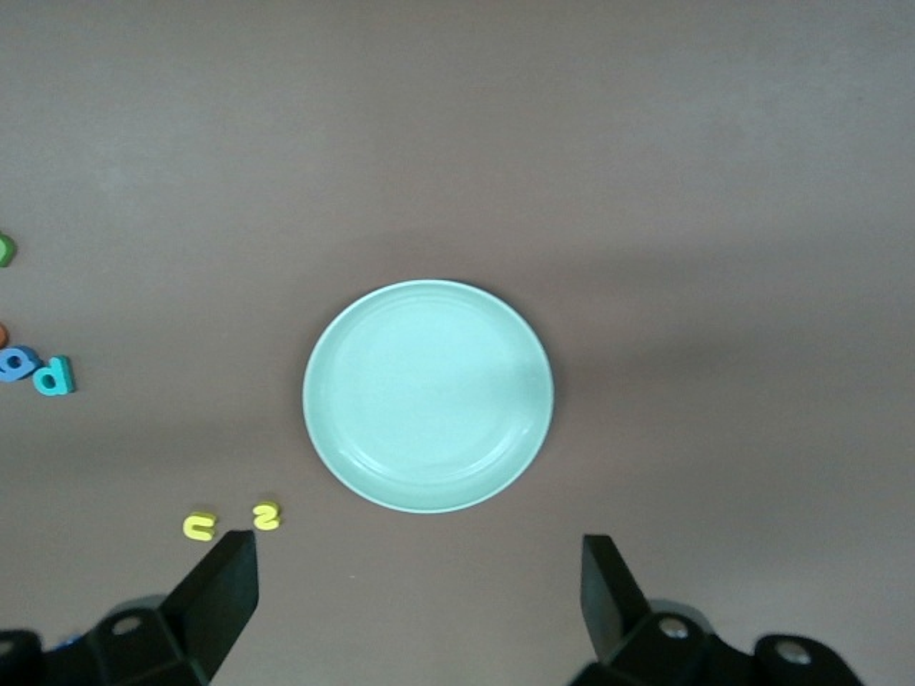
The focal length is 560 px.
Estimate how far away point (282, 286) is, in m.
0.438
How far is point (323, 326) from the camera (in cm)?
44.7
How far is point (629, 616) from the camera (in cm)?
11.3
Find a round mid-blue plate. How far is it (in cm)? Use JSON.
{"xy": [426, 393], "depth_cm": 46.1}
